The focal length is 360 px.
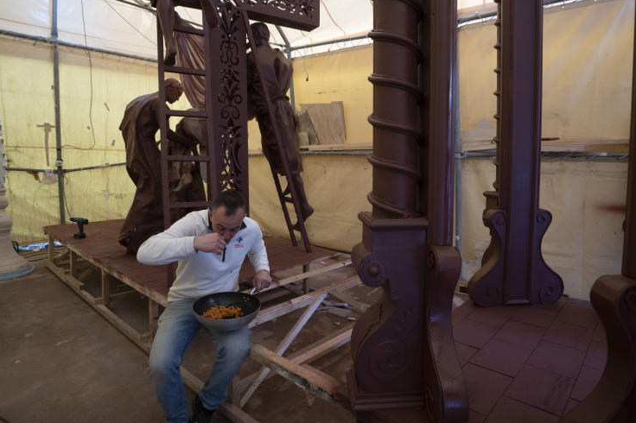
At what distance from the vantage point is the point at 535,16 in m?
2.01

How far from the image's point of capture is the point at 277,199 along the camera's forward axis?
275 inches

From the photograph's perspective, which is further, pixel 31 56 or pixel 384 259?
pixel 31 56

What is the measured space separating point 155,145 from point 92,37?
4579mm

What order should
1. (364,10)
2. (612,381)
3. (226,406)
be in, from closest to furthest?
1. (612,381)
2. (226,406)
3. (364,10)

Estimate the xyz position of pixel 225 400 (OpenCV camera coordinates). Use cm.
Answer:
(-61, 125, 251)

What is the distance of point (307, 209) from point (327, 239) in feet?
6.94

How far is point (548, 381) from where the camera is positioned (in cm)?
152

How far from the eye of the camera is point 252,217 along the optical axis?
24.7ft

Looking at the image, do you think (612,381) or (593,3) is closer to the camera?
(612,381)

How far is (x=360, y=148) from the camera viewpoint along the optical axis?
17.6 feet

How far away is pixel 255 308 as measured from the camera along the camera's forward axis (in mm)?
2332

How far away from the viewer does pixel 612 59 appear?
126 inches

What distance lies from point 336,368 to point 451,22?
2.73m

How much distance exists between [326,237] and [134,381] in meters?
3.74

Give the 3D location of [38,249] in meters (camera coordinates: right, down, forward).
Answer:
(-4.99, 0.65, 6.77)

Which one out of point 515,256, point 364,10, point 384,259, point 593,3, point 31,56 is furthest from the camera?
point 31,56

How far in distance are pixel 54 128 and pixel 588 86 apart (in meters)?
8.24

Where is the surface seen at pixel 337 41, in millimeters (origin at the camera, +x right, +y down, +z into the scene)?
(329, -2773, 5666)

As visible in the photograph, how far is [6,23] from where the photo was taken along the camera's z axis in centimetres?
612

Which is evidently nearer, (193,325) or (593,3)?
(193,325)

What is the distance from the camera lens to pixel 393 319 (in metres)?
1.32

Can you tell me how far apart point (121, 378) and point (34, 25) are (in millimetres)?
6643
